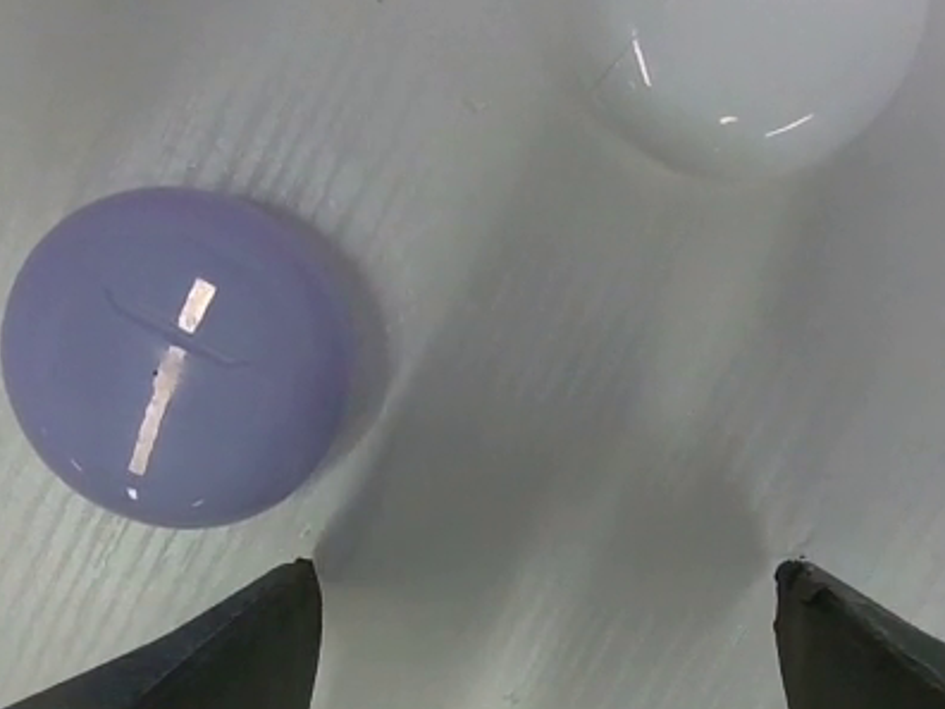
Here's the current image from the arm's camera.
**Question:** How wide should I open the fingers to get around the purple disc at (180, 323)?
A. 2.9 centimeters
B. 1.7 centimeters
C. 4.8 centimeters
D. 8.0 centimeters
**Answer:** C

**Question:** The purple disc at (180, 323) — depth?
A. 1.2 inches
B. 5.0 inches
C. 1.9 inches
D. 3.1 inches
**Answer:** B

